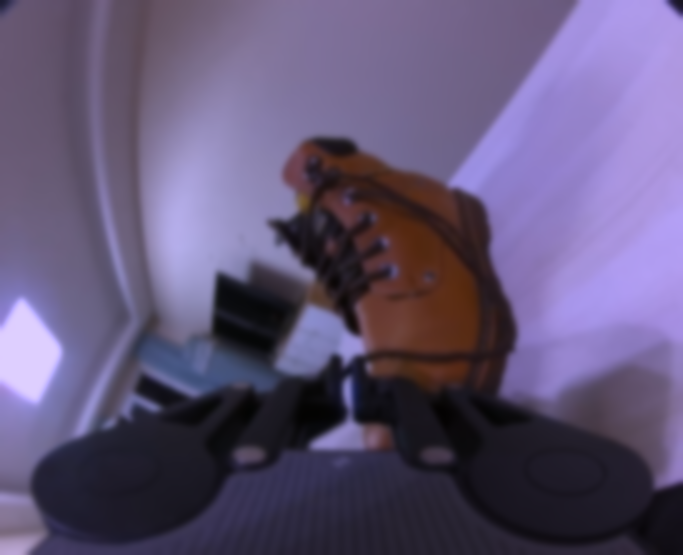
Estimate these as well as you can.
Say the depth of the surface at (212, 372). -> It's roughly 3.48 m from the lens.
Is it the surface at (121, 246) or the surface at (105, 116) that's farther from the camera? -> The surface at (121, 246) is the farther one.
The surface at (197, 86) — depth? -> Around 1.54 m.
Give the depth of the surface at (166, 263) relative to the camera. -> 2.83 m or so.
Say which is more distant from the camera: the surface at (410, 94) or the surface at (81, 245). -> The surface at (81, 245) is the more distant one.
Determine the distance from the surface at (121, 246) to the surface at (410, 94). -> approx 2.56 m
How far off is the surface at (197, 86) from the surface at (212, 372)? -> Somewhere around 3.06 m.
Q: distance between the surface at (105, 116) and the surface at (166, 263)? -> That's roughly 1.71 m.
